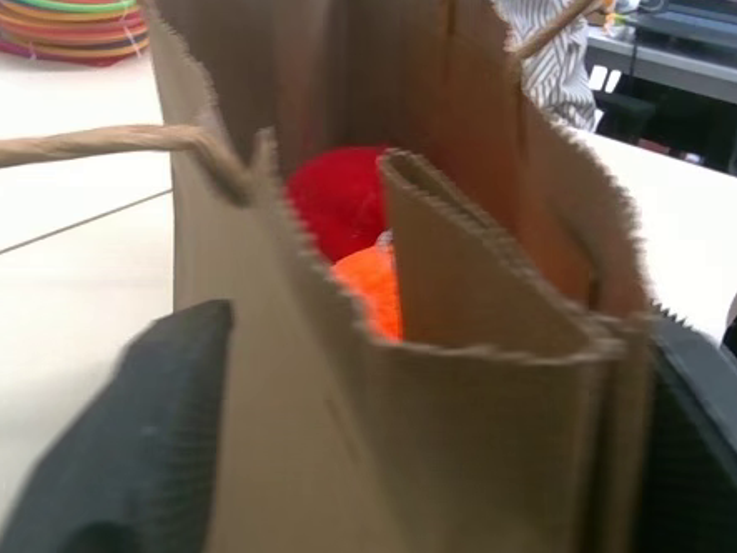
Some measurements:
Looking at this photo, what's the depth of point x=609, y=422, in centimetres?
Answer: 6.9 cm
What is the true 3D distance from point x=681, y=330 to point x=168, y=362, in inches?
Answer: 2.4 in
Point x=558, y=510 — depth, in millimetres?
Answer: 69 mm
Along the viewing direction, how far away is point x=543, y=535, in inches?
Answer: 2.8 in
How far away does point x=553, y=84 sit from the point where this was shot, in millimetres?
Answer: 969 mm
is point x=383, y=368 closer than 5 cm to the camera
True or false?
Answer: False
